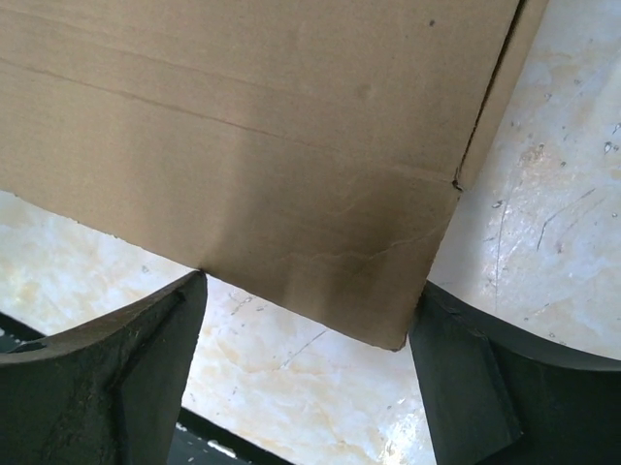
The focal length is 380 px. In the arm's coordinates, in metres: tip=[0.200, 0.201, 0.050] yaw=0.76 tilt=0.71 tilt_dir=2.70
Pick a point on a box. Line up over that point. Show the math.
Box: pixel (287, 147)
Going straight down, the gripper lands at: (301, 287)
Error right in the image ~ 0.001 m
Error up in the image ~ 0.052 m
Image right, in the arm's axes = (cos(yaw), sin(yaw)) = (cos(0.76), sin(0.76)) = (0.725, 0.689)
Image up, in the arm's axes = (-sin(yaw), cos(yaw)) = (-0.689, 0.725)
Move = error right * image right + error up * image up = 0.001 * (0.725, 0.689) + 0.052 * (-0.689, 0.725) = (-0.035, 0.038) m
New position = tip + move = (0.200, 0.201) + (-0.035, 0.038) = (0.165, 0.239) m
Distance to move = sqrt((-0.035)**2 + 0.038**2) = 0.052 m
Lined up to begin with (within 0.02 m)? 0.052 >= 0.02, so no
